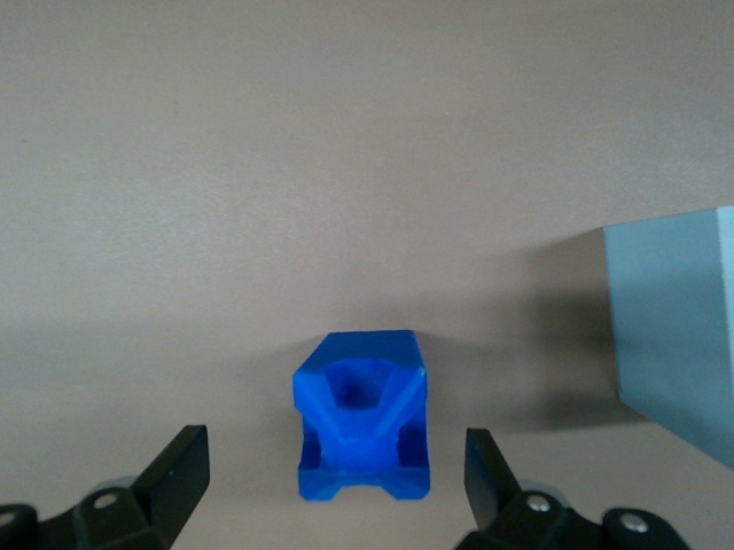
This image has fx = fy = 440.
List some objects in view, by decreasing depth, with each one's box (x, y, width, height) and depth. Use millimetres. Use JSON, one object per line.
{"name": "blue plastic block", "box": [604, 206, 130, 261], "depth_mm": 174}
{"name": "blue plastic block", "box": [294, 330, 136, 171], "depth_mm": 146}

